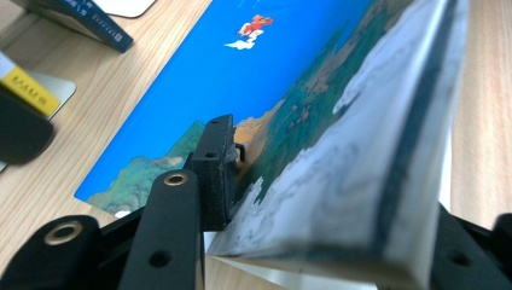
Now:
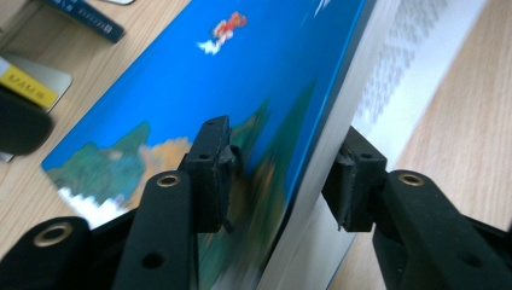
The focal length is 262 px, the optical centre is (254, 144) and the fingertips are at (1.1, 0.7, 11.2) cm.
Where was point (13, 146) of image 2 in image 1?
[11, 153]
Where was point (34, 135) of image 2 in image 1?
[34, 143]
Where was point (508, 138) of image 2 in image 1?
out of view
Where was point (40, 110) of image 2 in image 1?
[41, 116]
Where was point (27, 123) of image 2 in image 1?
[28, 128]
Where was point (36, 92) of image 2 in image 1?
[39, 97]
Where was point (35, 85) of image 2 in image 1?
[39, 89]
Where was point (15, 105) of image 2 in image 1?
[17, 108]
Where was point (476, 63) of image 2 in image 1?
[480, 70]
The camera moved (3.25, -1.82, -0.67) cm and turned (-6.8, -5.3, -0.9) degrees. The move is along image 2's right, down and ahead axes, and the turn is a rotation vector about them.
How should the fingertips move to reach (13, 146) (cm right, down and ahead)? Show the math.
Match in image 1: (11, 153)
Lens distortion: small
Corrected for the turn = (11, 153) rotated by (6.8, 5.3, 0.9) degrees = (52, 119)
Parallax in x = 52 - 13 = 39 px
Pixels from centre = 52 - 254 = -202 px
Depth = (focal length · move right - pixels from centre · move ahead) / parallax = (262 · 3.25 - (-202) · (-0.67)) / 39 = (851.5 - 135.34) / 39 = 716.16 / 39 = 18.4 cm
Right of the camera ≈ -17.1 cm
Down from the camera ≈ 0.2 cm
From the fingertips = (right, down, depth) - fingertips = (-17.1, 0.2, 18.4) - (1.1, 0.7, 11.2) = (-18.2, -0.5, 7.2) cm
Would closing now pinch that exact spot? no
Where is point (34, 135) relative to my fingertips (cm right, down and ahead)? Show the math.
Match in image 1: (34, 143)
Lens distortion: small
Corrected for the turn = (34, 143) rotated by (6.8, 5.3, 0.9) degrees = (71, 110)
Parallax in x = 71 - 34 = 37 px
Pixels from centre = 71 - 254 = -183 px
Depth = (focal length · move right - pixels from centre · move ahead) / parallax = (262 · 3.25 - (-183) · (-0.67)) / 37 = (851.5 - 122.61) / 37 = 728.89 / 37 = 19.7 cm
Right of the camera ≈ -16.8 cm
Down from the camera ≈ -0.7 cm
From the fingertips = (right, down, depth) - fingertips = (-16.8, -0.7, 19.7) - (1.1, 0.7, 11.2) = (-17.9, -1.4, 8.5) cm
Would closing now pinch that exact spot? no
